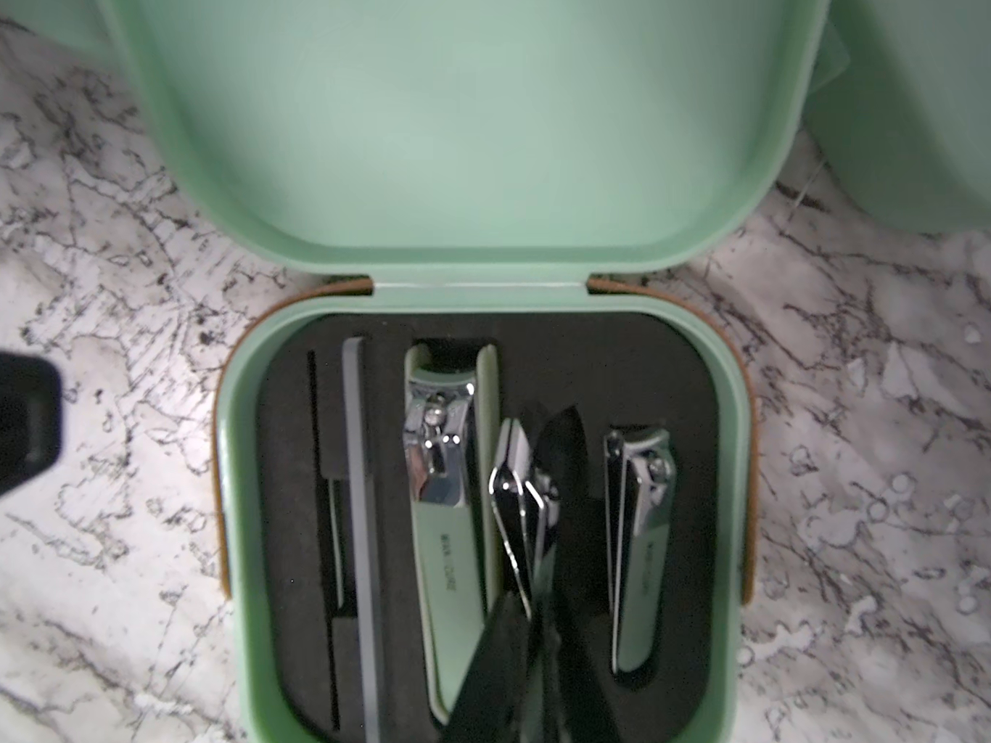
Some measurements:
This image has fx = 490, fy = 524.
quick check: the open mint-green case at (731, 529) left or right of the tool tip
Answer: Right, as far as I can tell.
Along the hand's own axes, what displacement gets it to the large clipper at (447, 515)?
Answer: Move 19 millimeters left, 14 millimeters up and 14 millimeters forward.
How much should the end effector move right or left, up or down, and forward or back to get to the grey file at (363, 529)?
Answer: 38 millimeters left, 7 millimeters up and 17 millimeters forward to reach the grey file at (363, 529).
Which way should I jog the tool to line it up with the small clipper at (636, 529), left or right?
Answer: Should be right.
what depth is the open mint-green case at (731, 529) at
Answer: It's roughly 102 millimeters from the lens.
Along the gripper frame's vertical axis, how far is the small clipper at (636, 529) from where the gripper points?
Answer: The small clipper at (636, 529) is 14 millimeters up.
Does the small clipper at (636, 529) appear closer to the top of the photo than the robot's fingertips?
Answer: Yes.
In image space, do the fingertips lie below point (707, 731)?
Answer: No.
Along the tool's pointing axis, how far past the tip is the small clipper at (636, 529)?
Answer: 11 millimeters or so.
